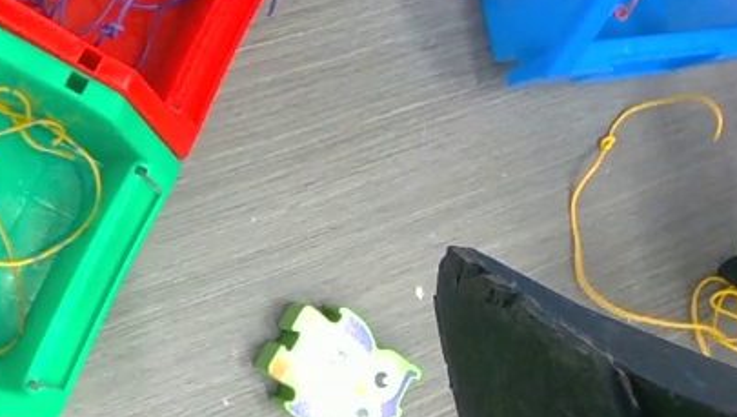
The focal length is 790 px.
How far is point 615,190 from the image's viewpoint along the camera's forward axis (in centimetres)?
48.0

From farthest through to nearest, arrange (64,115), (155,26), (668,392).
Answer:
1. (155,26)
2. (64,115)
3. (668,392)

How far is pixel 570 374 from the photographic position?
0.331ft

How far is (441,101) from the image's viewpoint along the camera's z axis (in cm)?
43.0

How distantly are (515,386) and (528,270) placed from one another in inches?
13.23

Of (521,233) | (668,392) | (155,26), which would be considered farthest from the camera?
(521,233)

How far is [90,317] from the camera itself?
302 millimetres

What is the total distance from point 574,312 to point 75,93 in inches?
8.09

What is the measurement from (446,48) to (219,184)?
5.90 inches

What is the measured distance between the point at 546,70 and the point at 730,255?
20.0 cm

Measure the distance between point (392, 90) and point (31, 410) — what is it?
0.24 m

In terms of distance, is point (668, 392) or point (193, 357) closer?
point (668, 392)

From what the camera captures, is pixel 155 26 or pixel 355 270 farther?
pixel 355 270

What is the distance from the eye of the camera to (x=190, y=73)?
31.9 cm

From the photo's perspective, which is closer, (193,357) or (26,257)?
(26,257)

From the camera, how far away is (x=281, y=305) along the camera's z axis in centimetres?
37.8

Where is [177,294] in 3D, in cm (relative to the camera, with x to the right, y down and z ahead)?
(-8.8, 3.9, 35.4)

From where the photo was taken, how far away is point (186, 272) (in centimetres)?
35.7

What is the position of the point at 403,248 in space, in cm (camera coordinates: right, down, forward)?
(1.6, 2.0, 41.2)

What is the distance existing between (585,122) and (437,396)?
0.583 feet

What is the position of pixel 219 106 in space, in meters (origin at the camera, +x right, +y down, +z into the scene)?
(-0.072, -0.049, 0.370)

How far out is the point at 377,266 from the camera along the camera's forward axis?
0.40 m

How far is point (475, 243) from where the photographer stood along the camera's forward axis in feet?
1.42
